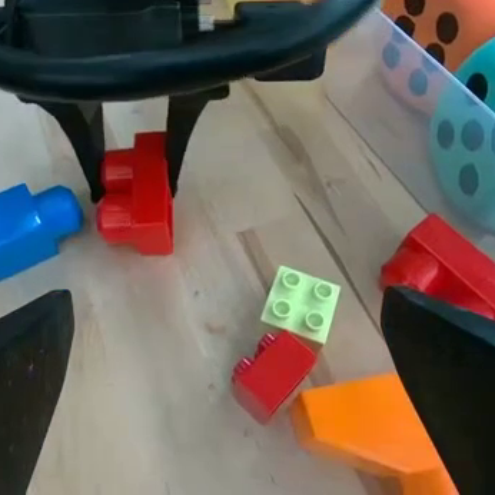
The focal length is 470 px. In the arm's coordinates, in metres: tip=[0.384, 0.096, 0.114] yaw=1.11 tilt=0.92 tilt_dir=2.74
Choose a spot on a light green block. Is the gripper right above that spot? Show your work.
Light green block: at (301, 304)
Going straight down, the gripper lands at: (238, 417)
Offset right in the image ≈ 0.032 m
Offset up in the image ≈ 0.048 m
Image right, in the arm's axes = (cos(yaw), sin(yaw)) = (cos(1.11), sin(1.11)) = (0.445, 0.896)
Image up, in the arm's axes = (-sin(yaw), cos(yaw)) = (-0.896, 0.445)
Move = offset right × image right + offset up × image up = 0.032 × (0.445, 0.896) + 0.048 × (-0.896, 0.445) = (-0.029, 0.050) m
Target = tip + move = (0.384, 0.096) + (-0.029, 0.050) = (0.355, 0.146) m
Length of the move = √((-0.029)² + 0.050²) = 0.058 m
Lined up (within 0.02 m)? 0.058 ≥ 0.02, so no
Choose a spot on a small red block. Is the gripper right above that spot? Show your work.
Small red block: at (269, 375)
Going straight down, the gripper lands at: (238, 417)
Offset right in the image ≈ 0.013 m
Offset up in the image ≈ 0.011 m
Image right, in the arm's axes = (cos(yaw), sin(yaw)) = (cos(1.11), sin(1.11)) = (0.445, 0.896)
Image up, in the arm's axes = (-sin(yaw), cos(yaw)) = (-0.896, 0.445)
Move = offset right × image right + offset up × image up = 0.013 × (0.445, 0.896) + 0.011 × (-0.896, 0.445) = (-0.004, 0.017) m
Target = tip + move = (0.384, 0.096) + (-0.004, 0.017) = (0.380, 0.113) m
Length of the move = √((-0.004)² + 0.017²) = 0.017 m
Lined up (within 0.02 m)? 0.017 < 0.02, so yes
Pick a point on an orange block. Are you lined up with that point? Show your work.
Orange block: at (358, 425)
Going straight down, the gripper lands at: (238, 417)
Offset right in the image ≈ 0.047 m
Offset up in the image ≈ -0.009 m
Image right, in the arm's axes = (cos(yaw), sin(yaw)) = (cos(1.11), sin(1.11)) = (0.445, 0.896)
Image up, in the arm's axes = (-sin(yaw), cos(yaw)) = (-0.896, 0.445)
Move = offset right × image right + offset up × image up = 0.047 × (0.445, 0.896) + (-0.009) × (-0.896, 0.445) = (0.029, 0.038) m
Target = tip + move = (0.384, 0.096) + (0.029, 0.038) = (0.413, 0.134) m
Length of the move = √(0.029² + 0.038²) = 0.048 m
Lined up (within 0.02 m)? 0.048 ≥ 0.02, so no
